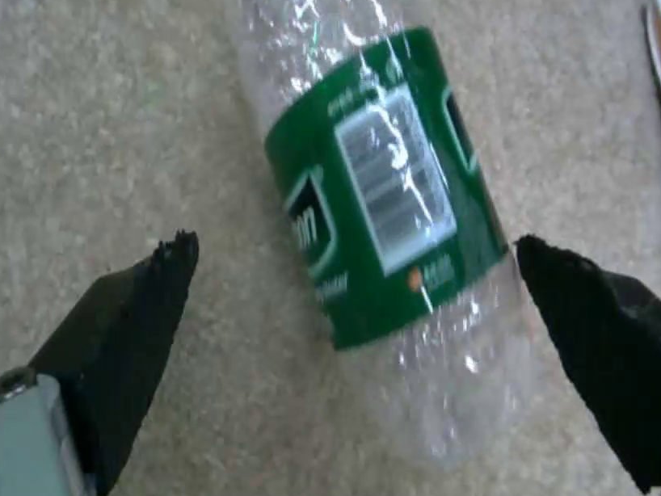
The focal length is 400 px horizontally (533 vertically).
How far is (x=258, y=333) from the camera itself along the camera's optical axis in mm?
141

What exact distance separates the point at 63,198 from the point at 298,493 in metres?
0.108

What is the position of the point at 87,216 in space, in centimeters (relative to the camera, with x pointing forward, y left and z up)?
(12.5, 7.8, 0.7)

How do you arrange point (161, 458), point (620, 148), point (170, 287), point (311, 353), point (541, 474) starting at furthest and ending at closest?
1. point (620, 148)
2. point (541, 474)
3. point (311, 353)
4. point (161, 458)
5. point (170, 287)

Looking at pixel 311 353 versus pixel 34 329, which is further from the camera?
pixel 311 353

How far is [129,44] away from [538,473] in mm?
215

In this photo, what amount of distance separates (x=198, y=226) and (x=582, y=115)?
8.07 inches

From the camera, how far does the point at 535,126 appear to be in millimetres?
201

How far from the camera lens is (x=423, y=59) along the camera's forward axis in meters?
0.117

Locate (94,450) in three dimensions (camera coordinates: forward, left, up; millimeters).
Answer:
(73, 44, -29)

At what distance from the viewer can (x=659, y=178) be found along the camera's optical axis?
232mm

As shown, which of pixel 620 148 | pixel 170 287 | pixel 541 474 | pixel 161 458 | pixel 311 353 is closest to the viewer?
pixel 170 287

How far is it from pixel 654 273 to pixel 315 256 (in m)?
0.213

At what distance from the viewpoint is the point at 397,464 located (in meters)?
0.155

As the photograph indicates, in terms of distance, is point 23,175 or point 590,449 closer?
point 23,175

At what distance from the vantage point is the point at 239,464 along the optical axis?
134 mm

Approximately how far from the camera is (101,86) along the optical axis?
130mm

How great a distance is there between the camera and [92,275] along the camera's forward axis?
0.124 metres

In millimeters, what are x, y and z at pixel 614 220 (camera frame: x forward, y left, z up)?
(214, -155, 11)

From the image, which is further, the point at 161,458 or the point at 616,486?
the point at 616,486

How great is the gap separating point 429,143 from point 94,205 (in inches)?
4.19

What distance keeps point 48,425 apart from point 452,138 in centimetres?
10.9

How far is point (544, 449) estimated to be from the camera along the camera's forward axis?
0.595 ft
